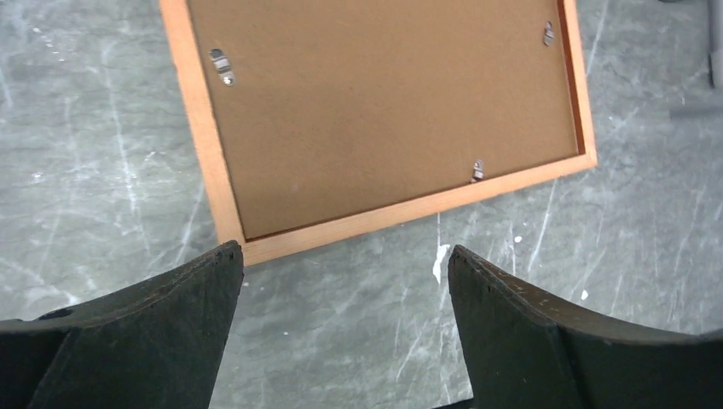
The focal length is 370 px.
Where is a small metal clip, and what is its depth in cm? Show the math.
Pixel: (219, 60)
Endpoints: (214, 48), (232, 84)
Size in pixels = √((232 − 214)² + (84 − 48)²) = 40 px
Actual size ≈ 2.3 cm
Distance from the camera = focal length × actual size ÷ size in pixels = 370 × 2.3 ÷ 40 = 21.3 cm
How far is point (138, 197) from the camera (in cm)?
21.6
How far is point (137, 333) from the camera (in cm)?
7.8
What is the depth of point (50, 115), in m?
0.200
